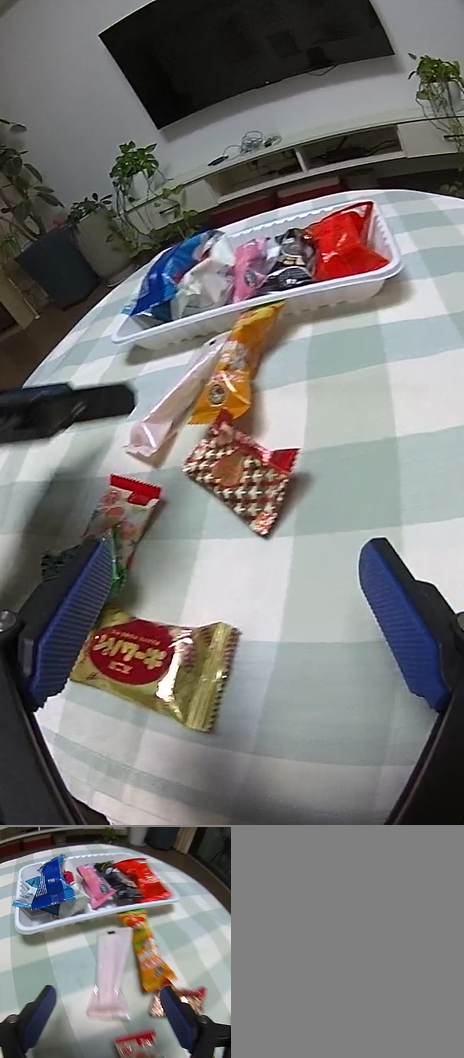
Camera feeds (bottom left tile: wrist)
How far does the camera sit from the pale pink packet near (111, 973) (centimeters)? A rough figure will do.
About 19 cm.
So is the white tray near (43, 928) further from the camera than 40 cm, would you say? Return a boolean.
False
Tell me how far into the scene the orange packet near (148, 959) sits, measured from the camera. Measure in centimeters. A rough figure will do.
About 18 cm.
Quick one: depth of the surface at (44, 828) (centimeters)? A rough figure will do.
About 135 cm.
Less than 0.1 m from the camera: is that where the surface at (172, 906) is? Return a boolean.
False
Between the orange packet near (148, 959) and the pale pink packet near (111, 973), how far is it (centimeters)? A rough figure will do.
About 5 cm.
